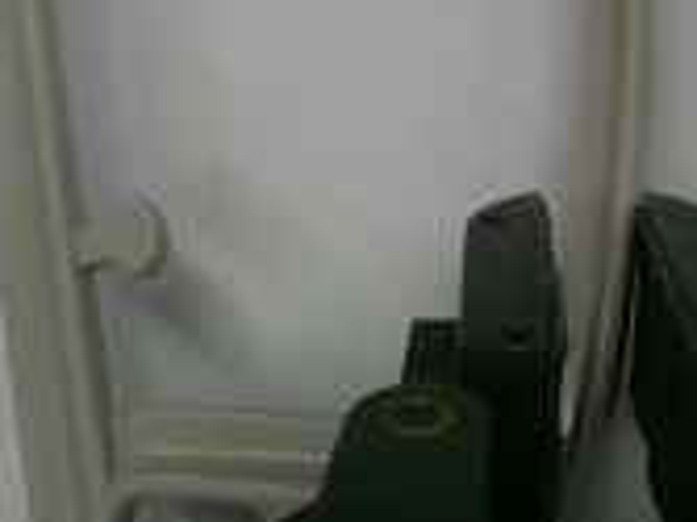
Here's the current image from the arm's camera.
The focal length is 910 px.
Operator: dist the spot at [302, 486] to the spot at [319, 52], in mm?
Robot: Around 66 millimetres.
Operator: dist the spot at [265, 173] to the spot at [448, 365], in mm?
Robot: Around 58 millimetres.
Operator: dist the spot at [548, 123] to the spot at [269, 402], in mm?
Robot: Around 50 millimetres.
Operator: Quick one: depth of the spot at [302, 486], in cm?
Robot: Estimated at 9.5 centimetres.
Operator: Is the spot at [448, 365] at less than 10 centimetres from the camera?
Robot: Yes
